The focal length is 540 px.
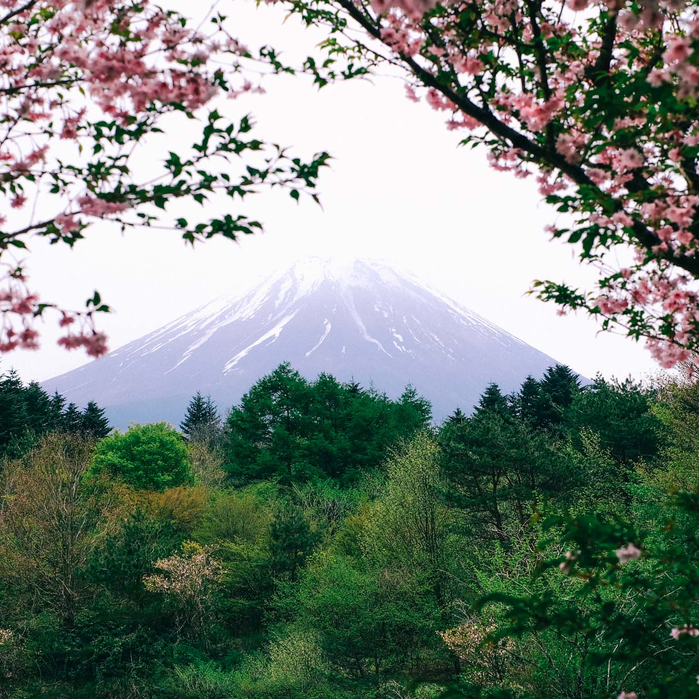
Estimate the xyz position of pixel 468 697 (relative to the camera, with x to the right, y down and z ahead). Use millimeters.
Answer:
(483, 1409, 2214)

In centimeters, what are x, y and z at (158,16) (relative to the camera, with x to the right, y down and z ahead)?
(-105, -183, 289)

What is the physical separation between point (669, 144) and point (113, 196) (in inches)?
116

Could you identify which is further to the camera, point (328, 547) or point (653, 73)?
point (328, 547)

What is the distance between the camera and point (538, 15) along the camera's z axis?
288 centimetres

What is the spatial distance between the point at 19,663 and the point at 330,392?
2301 centimetres

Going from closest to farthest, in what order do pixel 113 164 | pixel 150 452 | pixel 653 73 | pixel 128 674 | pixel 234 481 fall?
pixel 653 73 < pixel 113 164 < pixel 128 674 < pixel 150 452 < pixel 234 481

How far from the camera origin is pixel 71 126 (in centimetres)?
306

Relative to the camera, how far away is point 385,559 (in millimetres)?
16908

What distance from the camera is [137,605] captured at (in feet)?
55.8

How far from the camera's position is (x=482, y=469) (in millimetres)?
17500

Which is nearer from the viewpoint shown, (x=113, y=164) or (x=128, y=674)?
(x=113, y=164)

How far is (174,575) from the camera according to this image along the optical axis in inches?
674

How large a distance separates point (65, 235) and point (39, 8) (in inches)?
56.2

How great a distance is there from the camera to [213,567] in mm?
19151

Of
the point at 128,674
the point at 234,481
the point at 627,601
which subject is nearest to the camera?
the point at 627,601

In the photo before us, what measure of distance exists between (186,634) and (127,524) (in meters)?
4.73

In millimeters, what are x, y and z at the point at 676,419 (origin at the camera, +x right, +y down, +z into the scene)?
(10696, 2272, 17687)

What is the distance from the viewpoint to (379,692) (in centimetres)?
1265

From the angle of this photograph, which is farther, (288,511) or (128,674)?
(288,511)

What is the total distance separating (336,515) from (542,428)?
17.7m

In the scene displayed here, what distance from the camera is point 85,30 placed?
9.70 ft

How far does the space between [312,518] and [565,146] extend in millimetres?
22618
